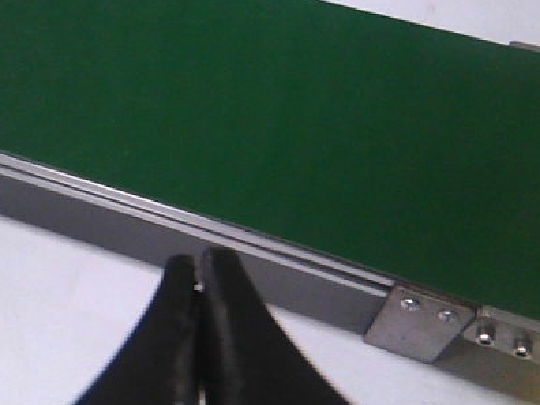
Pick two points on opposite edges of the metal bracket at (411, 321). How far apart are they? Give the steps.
Real span ≈ 3.3 cm
Endpoints: (380, 311), (456, 337)
Span in the image = √((456 - 380)² + (337 - 311)²) = 80 px
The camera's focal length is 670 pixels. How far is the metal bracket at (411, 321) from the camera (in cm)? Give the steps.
Depth = focal length × real span / span in the image = 670 × 3.3 / 80 = 27.6 cm
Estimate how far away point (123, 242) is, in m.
0.349
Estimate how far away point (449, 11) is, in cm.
46.0
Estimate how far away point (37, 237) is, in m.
0.362
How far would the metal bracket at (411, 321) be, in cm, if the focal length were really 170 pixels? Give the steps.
Depth = focal length × real span / span in the image = 170 × 3.3 / 80 = 7.0 cm
